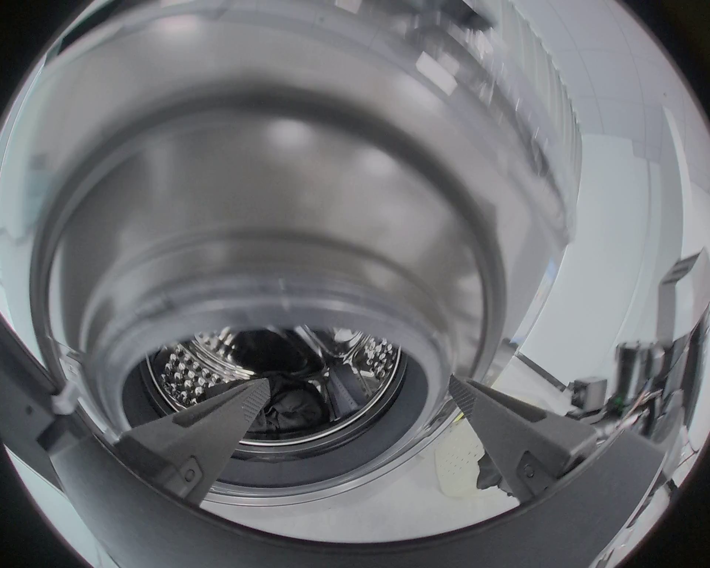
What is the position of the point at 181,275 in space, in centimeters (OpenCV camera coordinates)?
(-7.2, -0.4, 6.3)

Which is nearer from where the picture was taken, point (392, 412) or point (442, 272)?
point (442, 272)

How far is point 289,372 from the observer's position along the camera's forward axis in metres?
0.444

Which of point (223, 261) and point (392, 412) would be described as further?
point (392, 412)

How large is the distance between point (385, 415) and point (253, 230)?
27.5 centimetres

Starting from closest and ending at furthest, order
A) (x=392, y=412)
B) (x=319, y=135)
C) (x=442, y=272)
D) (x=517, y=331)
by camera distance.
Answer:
(x=319, y=135) → (x=442, y=272) → (x=517, y=331) → (x=392, y=412)

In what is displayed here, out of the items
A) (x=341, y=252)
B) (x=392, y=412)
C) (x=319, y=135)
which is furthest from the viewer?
(x=392, y=412)

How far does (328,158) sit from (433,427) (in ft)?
1.072

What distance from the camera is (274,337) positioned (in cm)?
41.9

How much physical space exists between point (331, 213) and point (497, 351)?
235 mm

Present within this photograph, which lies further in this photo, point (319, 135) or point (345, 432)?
point (345, 432)

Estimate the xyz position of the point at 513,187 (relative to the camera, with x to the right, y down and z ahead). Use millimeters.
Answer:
(101, -61, 92)

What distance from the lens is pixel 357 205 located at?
7.9 centimetres

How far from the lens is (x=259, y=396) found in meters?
0.085

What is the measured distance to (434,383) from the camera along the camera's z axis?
0.160 m

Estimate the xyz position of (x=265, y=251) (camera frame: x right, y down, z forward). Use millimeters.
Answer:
(-37, -13, 74)

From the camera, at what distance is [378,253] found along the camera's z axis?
0.304 ft

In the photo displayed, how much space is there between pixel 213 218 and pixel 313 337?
16.41 inches

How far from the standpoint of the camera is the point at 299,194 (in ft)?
0.227

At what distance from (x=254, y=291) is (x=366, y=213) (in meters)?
0.059

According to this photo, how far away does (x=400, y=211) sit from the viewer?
85 mm

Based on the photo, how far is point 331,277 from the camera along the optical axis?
0.089 metres

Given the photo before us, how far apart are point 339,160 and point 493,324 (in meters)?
0.186
